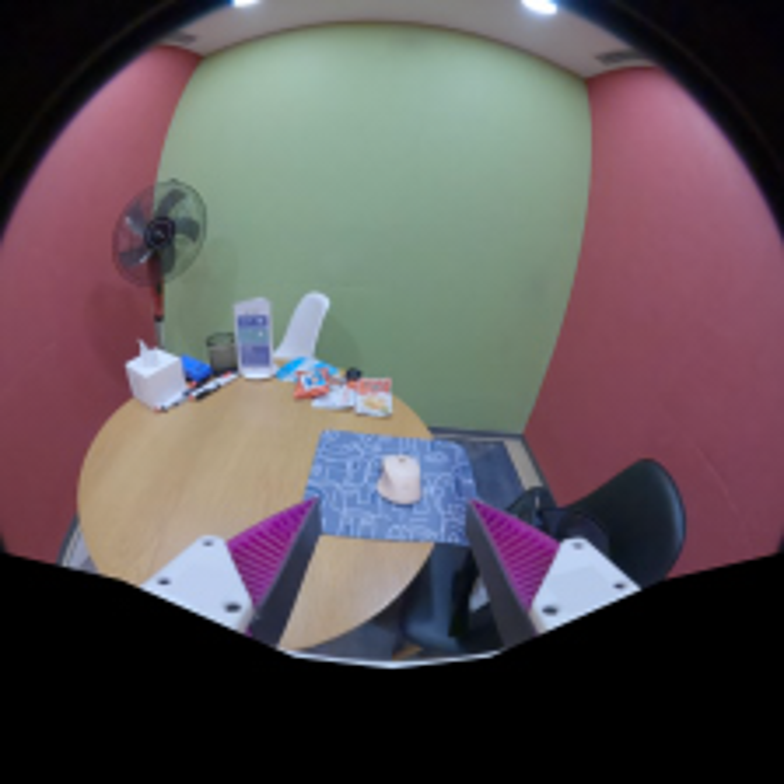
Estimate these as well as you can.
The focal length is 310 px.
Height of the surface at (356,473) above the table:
0.0 cm
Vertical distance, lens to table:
39.4 cm
